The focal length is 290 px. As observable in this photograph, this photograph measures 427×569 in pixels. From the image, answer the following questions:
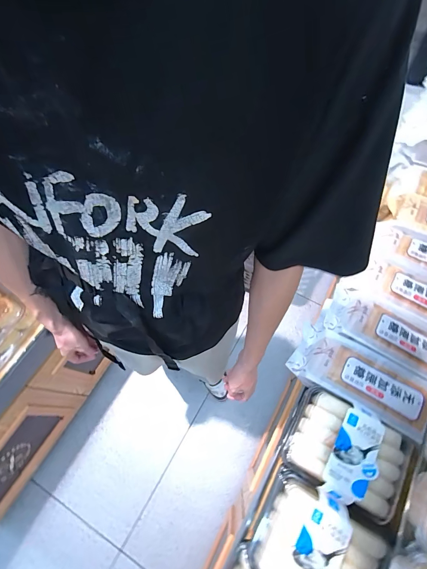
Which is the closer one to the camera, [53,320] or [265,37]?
[265,37]

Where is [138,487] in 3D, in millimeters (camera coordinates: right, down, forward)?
(-271, 753, 1085)

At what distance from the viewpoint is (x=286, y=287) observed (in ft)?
1.262

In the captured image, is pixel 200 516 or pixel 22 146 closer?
pixel 22 146

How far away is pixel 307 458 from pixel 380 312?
330 millimetres

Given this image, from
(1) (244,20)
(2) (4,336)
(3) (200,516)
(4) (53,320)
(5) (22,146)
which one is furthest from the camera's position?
(3) (200,516)

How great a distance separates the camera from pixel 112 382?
1206 millimetres

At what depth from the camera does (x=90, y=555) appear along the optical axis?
1008mm

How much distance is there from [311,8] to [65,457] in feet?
4.609

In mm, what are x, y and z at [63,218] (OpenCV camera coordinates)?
(-127, -56, 260)

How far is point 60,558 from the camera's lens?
3.320 feet

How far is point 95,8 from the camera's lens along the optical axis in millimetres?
140

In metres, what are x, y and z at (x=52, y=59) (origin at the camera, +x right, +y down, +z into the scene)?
(-0.080, -0.113, 0.154)

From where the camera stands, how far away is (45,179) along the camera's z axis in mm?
223

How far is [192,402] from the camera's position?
3.930ft

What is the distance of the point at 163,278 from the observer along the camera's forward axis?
13.88 inches

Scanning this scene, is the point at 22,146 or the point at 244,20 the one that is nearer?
the point at 244,20

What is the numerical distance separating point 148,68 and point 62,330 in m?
0.477

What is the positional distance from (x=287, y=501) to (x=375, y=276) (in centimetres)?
48.4

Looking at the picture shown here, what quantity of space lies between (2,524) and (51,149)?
137.4cm

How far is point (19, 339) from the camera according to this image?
80.7 cm

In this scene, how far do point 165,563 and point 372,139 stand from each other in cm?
130.4

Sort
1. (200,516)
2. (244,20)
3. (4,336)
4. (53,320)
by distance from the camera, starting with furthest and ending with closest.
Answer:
(200,516), (4,336), (53,320), (244,20)
